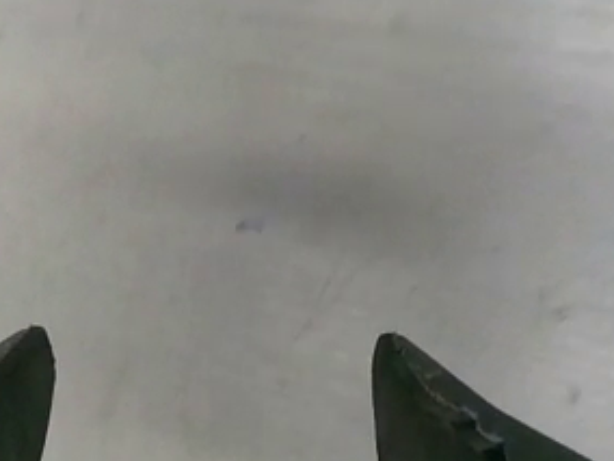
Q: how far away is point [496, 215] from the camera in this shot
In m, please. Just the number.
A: 0.219
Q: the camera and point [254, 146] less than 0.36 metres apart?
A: Yes
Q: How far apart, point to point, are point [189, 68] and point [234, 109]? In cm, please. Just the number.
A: 1.6
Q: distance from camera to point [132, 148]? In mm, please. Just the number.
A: 231
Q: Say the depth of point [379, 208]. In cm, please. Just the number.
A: 22.4
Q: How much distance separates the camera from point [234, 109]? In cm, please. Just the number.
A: 22.4
